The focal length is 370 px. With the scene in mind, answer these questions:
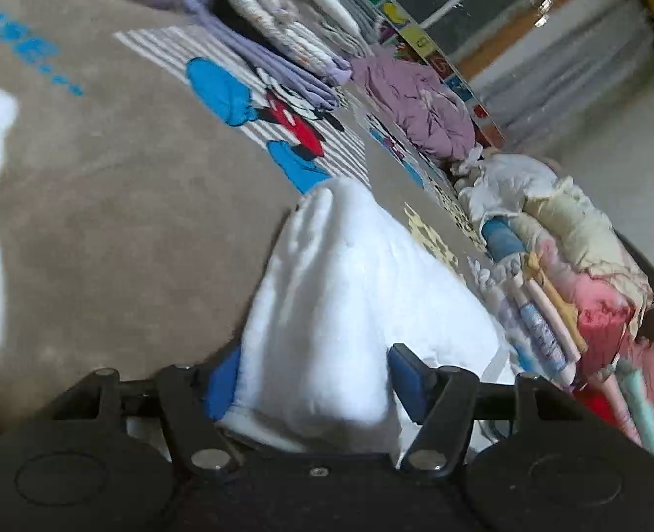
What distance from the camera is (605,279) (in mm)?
770

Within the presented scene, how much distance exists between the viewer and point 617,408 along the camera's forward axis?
451mm

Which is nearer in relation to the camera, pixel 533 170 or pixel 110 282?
pixel 110 282

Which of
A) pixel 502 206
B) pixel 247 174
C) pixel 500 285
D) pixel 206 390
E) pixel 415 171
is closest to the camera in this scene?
pixel 206 390

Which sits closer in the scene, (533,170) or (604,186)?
(533,170)

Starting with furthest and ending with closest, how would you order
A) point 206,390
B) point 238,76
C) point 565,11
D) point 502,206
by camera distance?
1. point 565,11
2. point 502,206
3. point 238,76
4. point 206,390

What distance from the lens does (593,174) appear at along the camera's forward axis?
1.54 m

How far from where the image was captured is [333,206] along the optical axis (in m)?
0.18

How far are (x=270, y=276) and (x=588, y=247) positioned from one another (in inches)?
37.23

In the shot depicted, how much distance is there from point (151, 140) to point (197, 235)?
0.210 feet

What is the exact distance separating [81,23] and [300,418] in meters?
0.29

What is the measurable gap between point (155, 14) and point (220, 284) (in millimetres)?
334

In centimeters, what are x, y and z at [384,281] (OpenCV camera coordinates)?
(2.7, 0.7, 16.8)

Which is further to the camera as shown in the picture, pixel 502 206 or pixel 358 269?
pixel 502 206

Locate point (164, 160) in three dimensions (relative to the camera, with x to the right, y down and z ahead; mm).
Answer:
(-84, -55, 172)

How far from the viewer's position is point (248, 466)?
6.1cm

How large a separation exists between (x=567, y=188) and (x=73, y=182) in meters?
1.30

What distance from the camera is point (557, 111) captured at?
161.5cm

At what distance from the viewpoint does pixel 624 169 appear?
1378mm

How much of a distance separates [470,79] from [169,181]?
193.3 centimetres

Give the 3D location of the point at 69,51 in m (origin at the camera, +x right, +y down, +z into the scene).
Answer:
(-0.157, -0.132, 0.153)

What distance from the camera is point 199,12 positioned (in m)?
0.38

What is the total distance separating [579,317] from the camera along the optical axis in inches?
29.04
